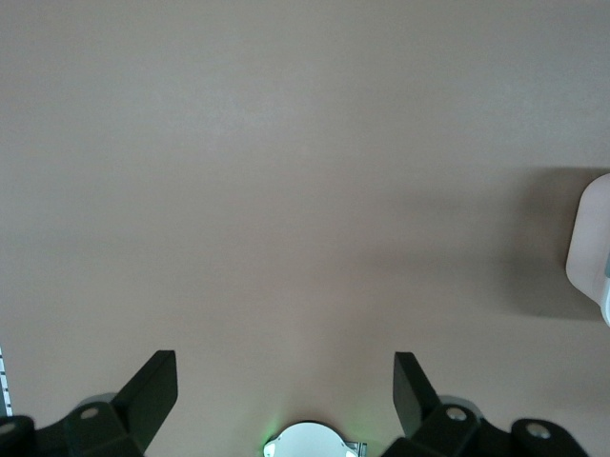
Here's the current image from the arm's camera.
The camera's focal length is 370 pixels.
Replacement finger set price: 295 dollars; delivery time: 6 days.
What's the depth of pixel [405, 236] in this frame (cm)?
62.9 centimetres.
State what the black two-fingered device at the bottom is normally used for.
Grasping and holding objects
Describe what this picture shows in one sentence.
A plain greyish-beige surface fills most of the view, with two black gripper fingers at the bottom, a rounded white object between them, and part of another white object at the right edge.
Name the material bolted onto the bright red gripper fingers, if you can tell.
The gripper fingers are black, not red, and nothing clearly identifiable is bolted onto them.
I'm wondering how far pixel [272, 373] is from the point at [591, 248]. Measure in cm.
57.1 centimetres.
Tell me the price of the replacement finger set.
The replacement finger set costs 295 dollars.
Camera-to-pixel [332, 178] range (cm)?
61.8 centimetres.
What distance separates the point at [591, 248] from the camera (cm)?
53.3 centimetres.
